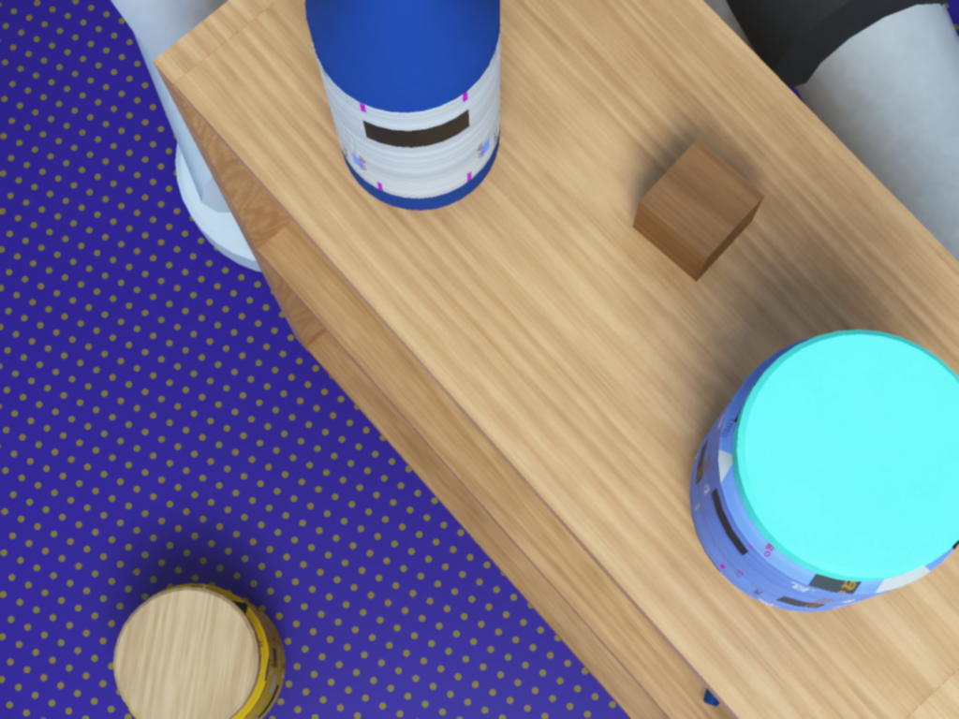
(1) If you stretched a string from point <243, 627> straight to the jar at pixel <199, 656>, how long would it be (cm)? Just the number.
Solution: 2.9
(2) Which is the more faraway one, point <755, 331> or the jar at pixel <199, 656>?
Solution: jar at pixel <199, 656>
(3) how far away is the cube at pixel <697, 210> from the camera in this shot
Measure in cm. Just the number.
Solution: 58.4
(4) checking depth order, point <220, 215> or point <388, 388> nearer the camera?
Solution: point <388, 388>
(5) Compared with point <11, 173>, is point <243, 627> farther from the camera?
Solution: No.
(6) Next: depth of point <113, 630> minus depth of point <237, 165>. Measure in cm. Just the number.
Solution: 30.2
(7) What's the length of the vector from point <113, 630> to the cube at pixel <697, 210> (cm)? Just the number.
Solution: 59.1
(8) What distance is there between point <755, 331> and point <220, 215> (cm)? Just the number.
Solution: 53.3
